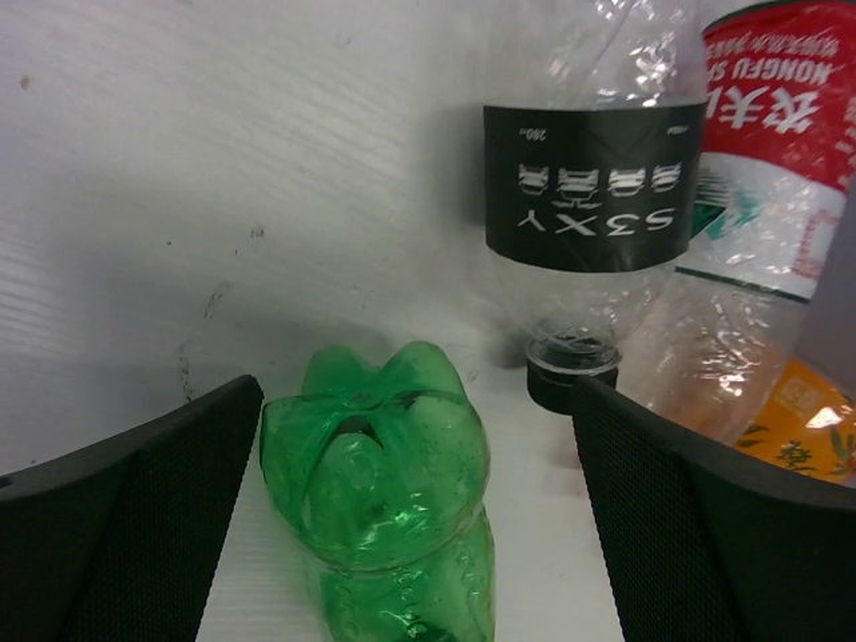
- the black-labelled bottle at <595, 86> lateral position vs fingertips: right: 5 centimetres
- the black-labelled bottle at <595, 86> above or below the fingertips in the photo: above
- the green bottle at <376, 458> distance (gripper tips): 3 centimetres
